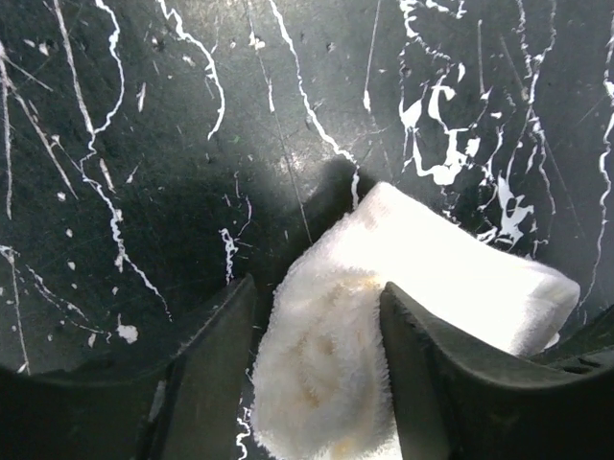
pixel x=453, y=150 camera depth ... 16 centimetres.
the white towel @ x=333, y=355 camera range ... 13 centimetres.
sensor-to-pixel x=413, y=439 distance ... 8 centimetres.
Euclidean the white towel @ x=333, y=355–pixel x=413, y=439 ... 5 centimetres.
line length pixel x=534, y=113 to pixel x=453, y=150 ... 4 centimetres.
pixel x=292, y=356 depth from viewpoint ... 14 centimetres.
extra camera distance pixel x=534, y=113 compared to pixel x=77, y=104 ... 6 centimetres.
pixel x=16, y=308 camera range ... 12 centimetres.
